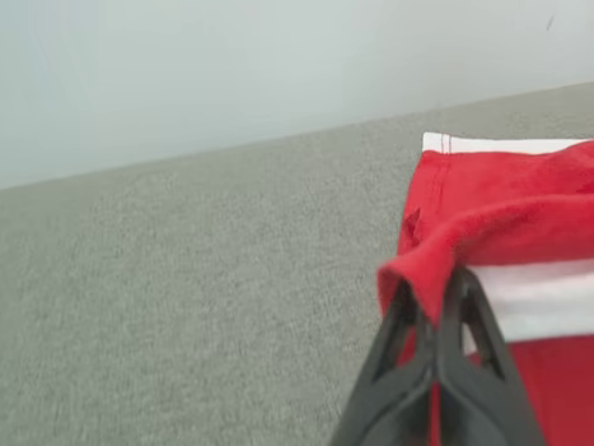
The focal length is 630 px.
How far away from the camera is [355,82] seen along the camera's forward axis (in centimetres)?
56.5

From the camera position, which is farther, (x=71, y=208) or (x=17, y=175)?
(x=17, y=175)

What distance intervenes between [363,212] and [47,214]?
0.174m

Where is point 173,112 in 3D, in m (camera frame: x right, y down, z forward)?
(-0.102, -0.093, 0.555)

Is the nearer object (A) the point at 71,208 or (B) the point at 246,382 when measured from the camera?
(B) the point at 246,382

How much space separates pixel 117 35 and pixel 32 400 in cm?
34.5

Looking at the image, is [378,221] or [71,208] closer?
[378,221]

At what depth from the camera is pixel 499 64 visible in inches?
22.75

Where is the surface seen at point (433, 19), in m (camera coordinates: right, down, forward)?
(0.120, -0.183, 0.548)

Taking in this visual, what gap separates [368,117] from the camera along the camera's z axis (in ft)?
1.913

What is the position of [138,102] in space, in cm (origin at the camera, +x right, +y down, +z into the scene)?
(-12.9, -9.9, 54.6)

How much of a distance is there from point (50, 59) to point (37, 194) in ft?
0.574

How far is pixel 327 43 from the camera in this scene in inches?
21.47

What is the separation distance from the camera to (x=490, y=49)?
568mm

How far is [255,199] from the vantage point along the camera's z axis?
343mm

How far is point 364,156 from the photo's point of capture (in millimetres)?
367

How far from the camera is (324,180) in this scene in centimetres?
34.9

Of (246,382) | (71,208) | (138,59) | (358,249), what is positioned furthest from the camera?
(138,59)

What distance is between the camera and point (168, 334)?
0.868 feet

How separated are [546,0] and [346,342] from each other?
18.01 inches

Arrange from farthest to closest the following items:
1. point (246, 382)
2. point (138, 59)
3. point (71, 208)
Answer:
point (138, 59), point (71, 208), point (246, 382)

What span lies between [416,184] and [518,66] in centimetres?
32.6

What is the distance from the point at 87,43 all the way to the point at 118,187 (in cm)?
19.4
